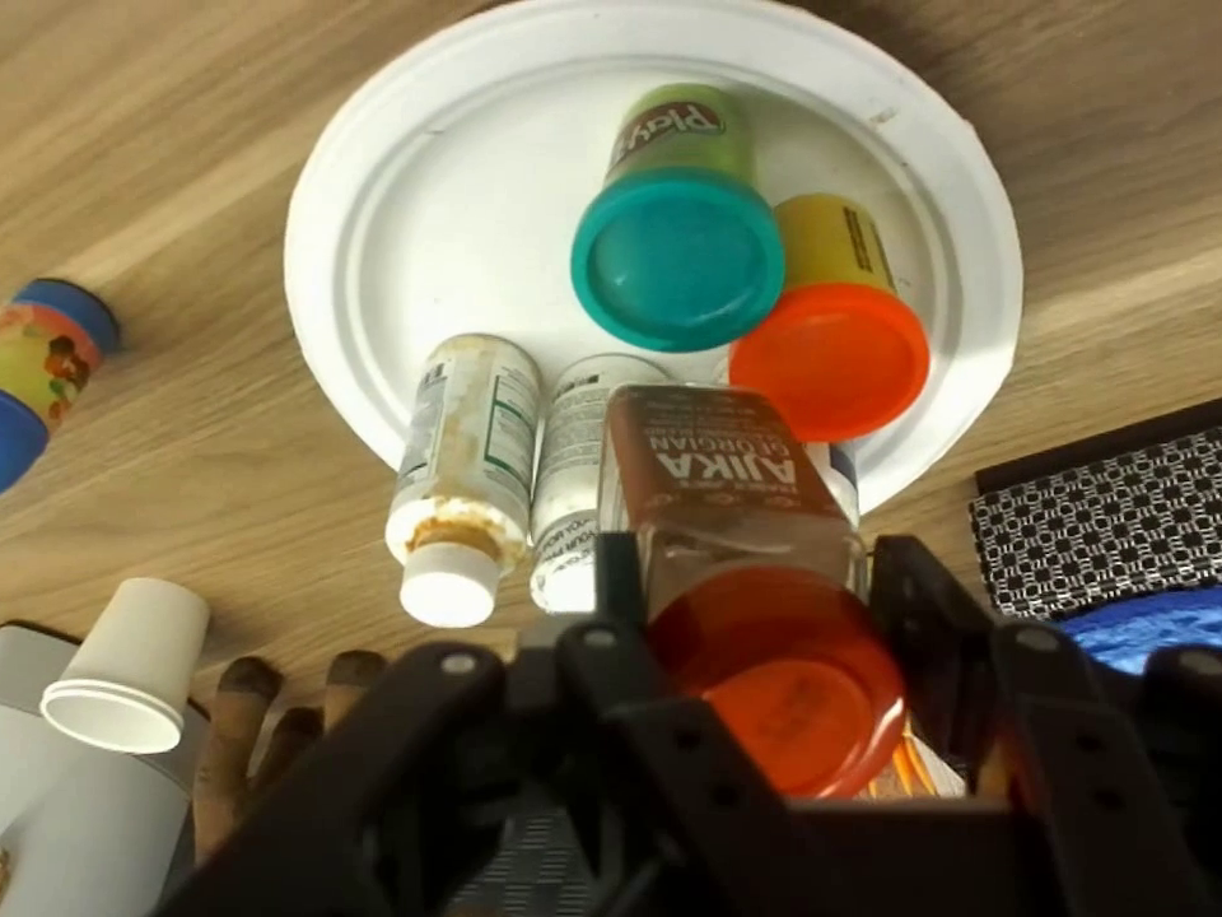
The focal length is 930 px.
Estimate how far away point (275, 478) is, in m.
0.386
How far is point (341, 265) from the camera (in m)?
0.281
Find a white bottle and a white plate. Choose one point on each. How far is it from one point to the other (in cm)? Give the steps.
White bottle: pixel (460, 511), depth ≈ 26.5 cm
White plate: pixel (453, 170), depth ≈ 26.5 cm
Offset in the image plane ≈ 9.7 cm
Depth offset = 26.5 - 26.5 = 0.0 cm
Total distance = √(offset in the image plane² + depth offset²) = √(9.7² + 0.0²) = 9.7 cm
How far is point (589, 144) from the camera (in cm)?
25.6
